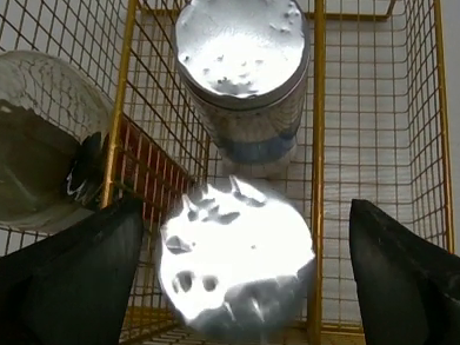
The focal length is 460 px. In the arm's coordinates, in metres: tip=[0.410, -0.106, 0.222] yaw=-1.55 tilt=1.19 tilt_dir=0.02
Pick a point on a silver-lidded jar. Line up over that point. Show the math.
Silver-lidded jar: pixel (241, 32)
Spot straight below the gripper: (260, 261)
Gap right in the image ≈ -0.002 m
Gap up in the image ≈ 0.078 m
Image right, in the arm's axes = (cos(yaw), sin(yaw)) = (cos(-1.55), sin(-1.55)) = (0.021, -1.000)
Image up, in the arm's axes = (-sin(yaw), cos(yaw)) = (1.000, 0.021)
Move = gap right · image right + gap up · image up = -0.002 · (0.021, -1.000) + 0.078 · (1.000, 0.021) = (0.078, 0.004) m
New position = tip + move = (0.410, -0.106) + (0.078, 0.004) = (0.488, -0.102) m
Distance to move = √(0.078² + 0.004²) = 0.078 m
Lined up before moving (within 0.02 m)? 0.078 ≥ 0.02, so no
